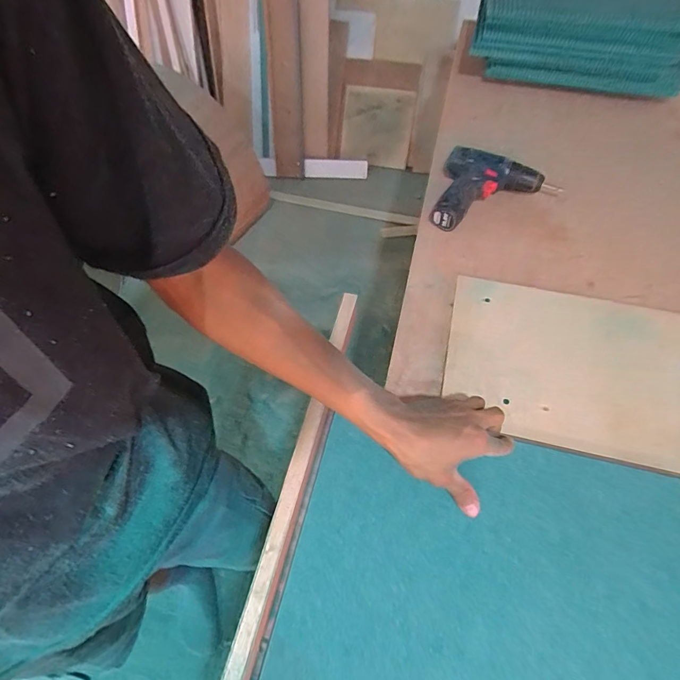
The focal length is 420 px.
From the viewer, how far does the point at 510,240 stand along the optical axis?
2.250ft

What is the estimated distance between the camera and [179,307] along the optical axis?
0.375m

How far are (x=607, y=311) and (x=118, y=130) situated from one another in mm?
625

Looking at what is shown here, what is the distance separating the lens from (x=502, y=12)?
0.802 metres

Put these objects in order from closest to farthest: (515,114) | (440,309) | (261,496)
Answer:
(440,309), (261,496), (515,114)

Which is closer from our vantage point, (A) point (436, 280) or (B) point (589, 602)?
(B) point (589, 602)

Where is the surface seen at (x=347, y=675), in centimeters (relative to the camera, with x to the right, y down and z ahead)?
(0.7, 29.5, 36.8)

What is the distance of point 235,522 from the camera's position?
61.8cm

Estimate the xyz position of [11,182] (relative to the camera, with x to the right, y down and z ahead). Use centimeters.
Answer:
(-14.4, -6.9, 18.4)

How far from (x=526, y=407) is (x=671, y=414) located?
16.7cm

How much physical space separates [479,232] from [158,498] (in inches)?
24.20

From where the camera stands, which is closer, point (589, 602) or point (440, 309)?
point (589, 602)

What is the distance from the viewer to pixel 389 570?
0.413 m

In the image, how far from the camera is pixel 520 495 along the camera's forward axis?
0.446 m

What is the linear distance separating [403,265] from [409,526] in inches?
55.19

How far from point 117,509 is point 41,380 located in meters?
0.207

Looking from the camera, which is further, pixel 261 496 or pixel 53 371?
pixel 261 496

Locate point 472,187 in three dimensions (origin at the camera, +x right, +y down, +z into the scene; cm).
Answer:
(22.4, -25.8, 71.0)

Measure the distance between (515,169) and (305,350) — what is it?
0.545m

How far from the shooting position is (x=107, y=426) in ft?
0.932

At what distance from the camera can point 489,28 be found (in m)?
0.840

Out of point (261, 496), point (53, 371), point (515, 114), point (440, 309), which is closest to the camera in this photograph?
point (53, 371)

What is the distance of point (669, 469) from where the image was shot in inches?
18.64
